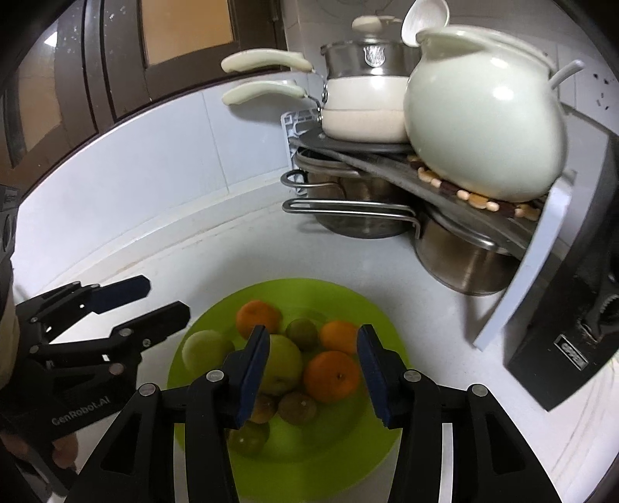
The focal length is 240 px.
true distance point (332,244) to point (331,101)	19.7 centimeters
depth reading for point (327,256)	31.8 centimeters
farther from camera (point (276,306) vs point (226,408))	Point (276,306)
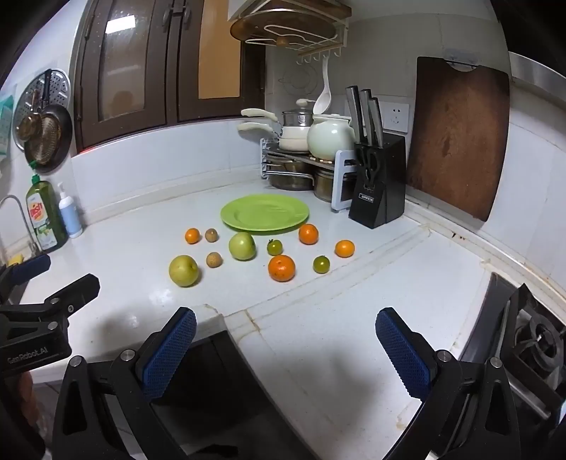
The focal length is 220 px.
true distance point (305,176) to point (103,196)	69.5 centimeters
depth reading for point (131,205)	60.0 centimeters
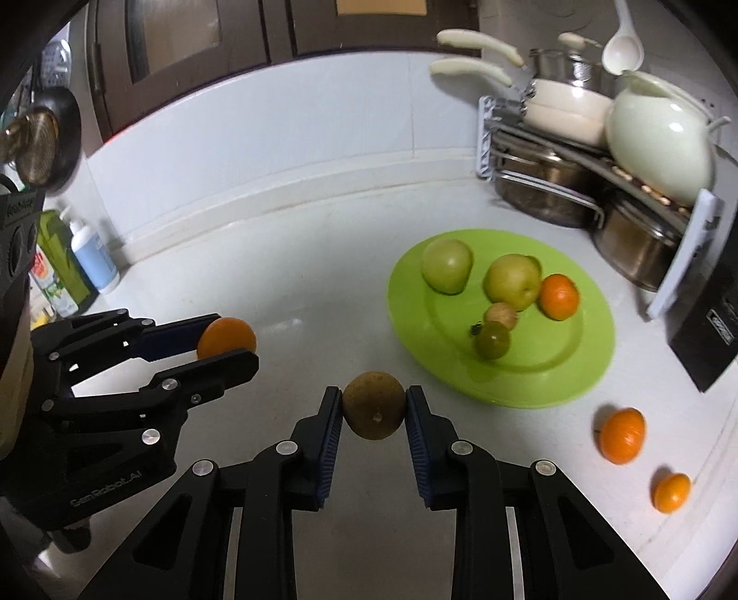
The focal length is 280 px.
true distance point (345,268) to point (522,381)	21.2 centimeters
depth reading for point (272,95)	31.3 centimeters
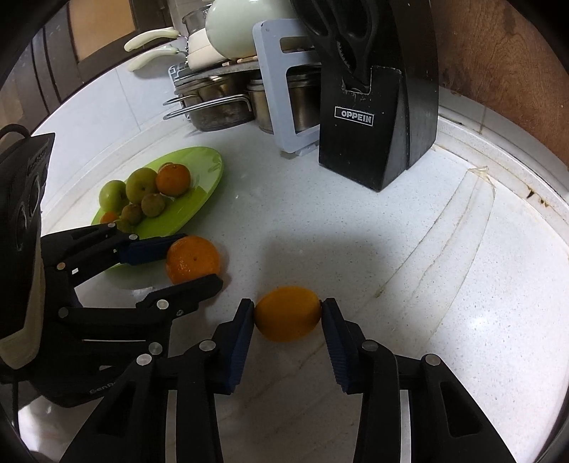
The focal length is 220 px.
true distance point (274,55) to point (267,336)	23.2 centimeters
depth reading for point (274,55)	15.0 centimeters
